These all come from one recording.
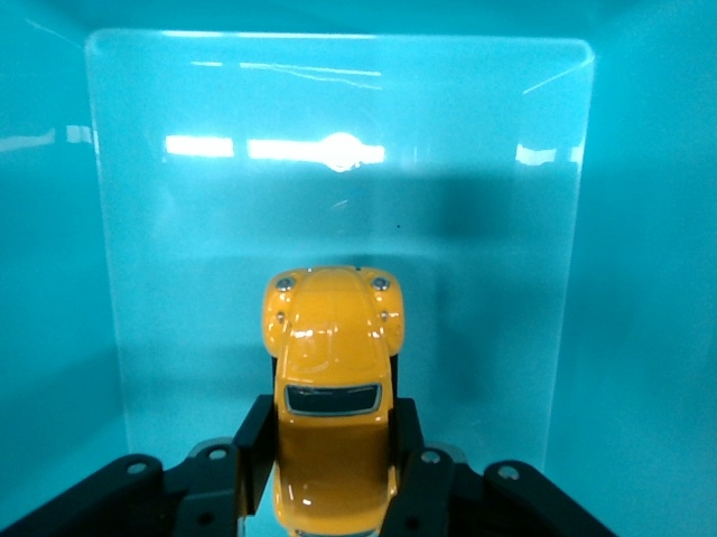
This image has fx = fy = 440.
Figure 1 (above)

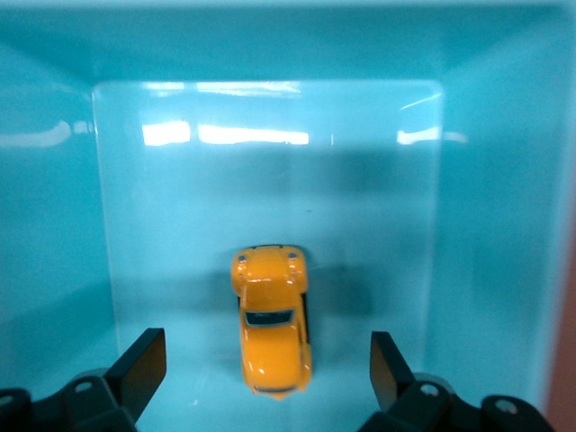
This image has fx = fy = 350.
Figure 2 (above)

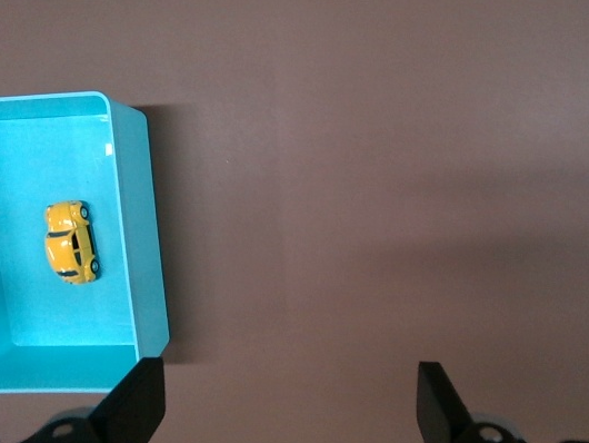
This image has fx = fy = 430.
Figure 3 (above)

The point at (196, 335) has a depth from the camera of 57.3 centimeters.
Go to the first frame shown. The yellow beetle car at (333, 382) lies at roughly 13.4 centimeters from the camera.
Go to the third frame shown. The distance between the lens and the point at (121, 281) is 57.6 centimeters.
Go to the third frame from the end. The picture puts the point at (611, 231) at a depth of 18.0 centimeters.
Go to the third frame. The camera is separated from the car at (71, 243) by 53.5 centimeters.
